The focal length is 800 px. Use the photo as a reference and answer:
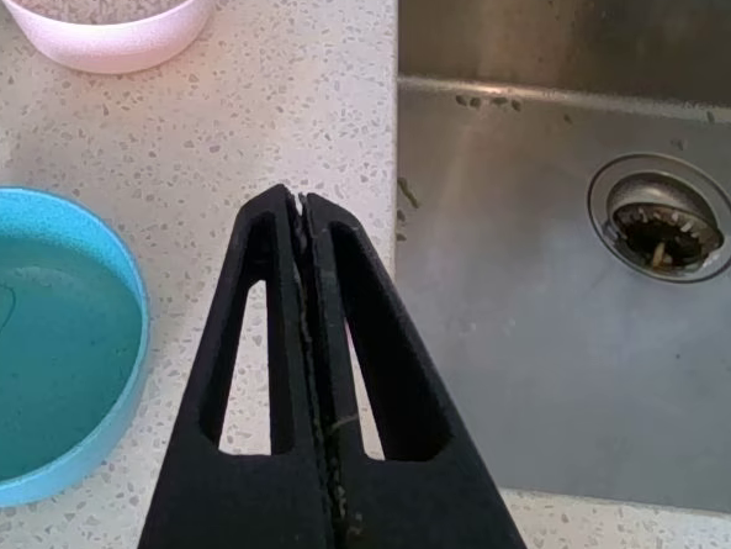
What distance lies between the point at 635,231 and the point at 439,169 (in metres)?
0.13

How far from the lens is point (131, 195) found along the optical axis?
35.9 centimetres

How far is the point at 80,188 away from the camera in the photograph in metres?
0.36

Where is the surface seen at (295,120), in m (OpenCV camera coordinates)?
(-0.036, -0.077, 0.394)

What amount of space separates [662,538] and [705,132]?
35.4 cm

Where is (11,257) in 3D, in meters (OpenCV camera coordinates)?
(-0.149, -0.007, 0.315)

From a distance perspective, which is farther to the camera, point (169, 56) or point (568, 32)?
point (568, 32)

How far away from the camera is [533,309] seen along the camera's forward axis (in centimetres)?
49.0

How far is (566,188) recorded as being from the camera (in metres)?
0.55

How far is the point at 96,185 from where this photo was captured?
358mm

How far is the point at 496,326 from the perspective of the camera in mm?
479

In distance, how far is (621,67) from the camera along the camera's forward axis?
572 mm

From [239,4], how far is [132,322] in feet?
0.67

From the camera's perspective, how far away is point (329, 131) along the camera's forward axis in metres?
0.39

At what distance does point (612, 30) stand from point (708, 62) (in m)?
0.07

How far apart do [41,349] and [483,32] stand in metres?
0.37

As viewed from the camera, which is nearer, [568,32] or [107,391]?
[107,391]

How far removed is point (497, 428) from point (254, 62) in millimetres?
232

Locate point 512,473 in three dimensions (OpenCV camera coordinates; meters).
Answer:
(0.072, 0.102, 0.429)

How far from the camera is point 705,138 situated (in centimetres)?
58.8
